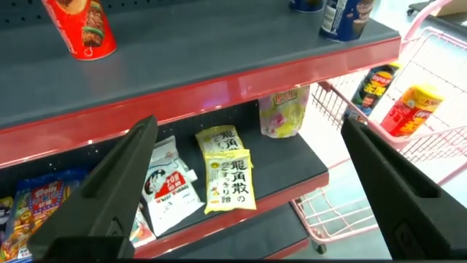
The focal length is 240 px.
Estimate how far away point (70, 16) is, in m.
0.31
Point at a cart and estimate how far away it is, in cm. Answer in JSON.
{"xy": [338, 221], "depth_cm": 109.9}
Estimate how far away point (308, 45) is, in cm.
35.9
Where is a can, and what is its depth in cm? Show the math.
Location: (346, 17)
Opposite edges: (322, 20), (367, 20)
Size in pixels = 367 − 322 = 45 px
Actual size ≈ 6.5 cm
Depth = focal length × actual size / size in pixels = 240 × 6.5 / 45 = 34.7 cm
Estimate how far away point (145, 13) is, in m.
0.47
